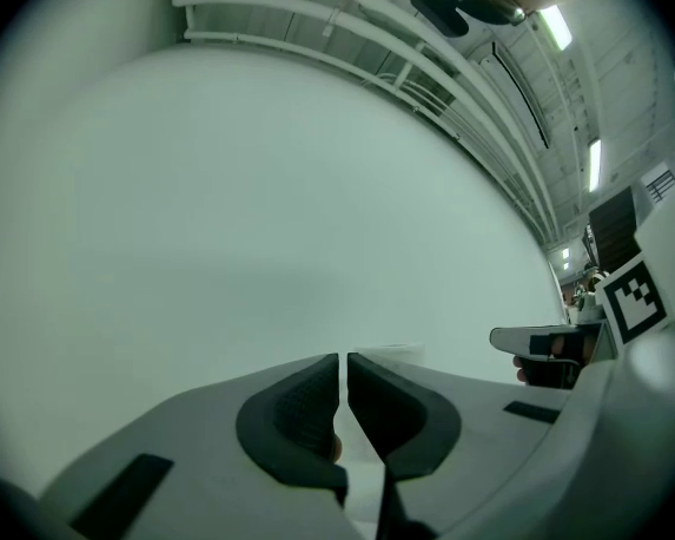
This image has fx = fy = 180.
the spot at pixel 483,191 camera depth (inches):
36.4
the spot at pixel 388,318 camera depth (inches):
10.4
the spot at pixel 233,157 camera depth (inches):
10.1
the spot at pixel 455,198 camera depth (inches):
22.9
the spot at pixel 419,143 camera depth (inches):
27.2
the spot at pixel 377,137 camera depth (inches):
19.7
